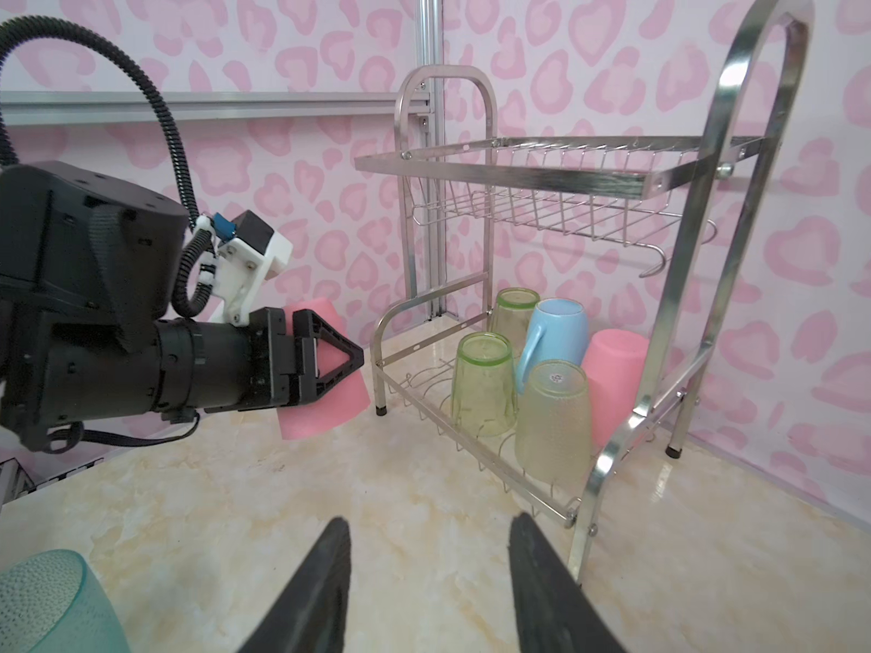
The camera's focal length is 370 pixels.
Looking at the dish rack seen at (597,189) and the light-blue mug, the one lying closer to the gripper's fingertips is the dish rack.
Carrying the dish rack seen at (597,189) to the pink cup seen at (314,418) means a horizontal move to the left in the frame.
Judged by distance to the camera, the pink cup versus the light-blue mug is closer.
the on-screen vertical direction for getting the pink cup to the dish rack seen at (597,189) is up
